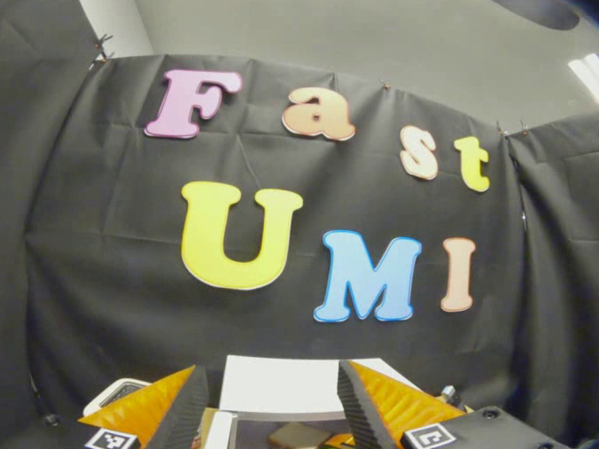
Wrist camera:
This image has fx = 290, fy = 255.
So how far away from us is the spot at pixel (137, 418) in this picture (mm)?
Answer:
72 mm
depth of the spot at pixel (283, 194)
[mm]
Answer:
845 mm
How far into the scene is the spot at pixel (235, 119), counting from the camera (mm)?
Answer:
884 mm
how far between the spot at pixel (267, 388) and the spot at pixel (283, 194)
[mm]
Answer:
601 mm
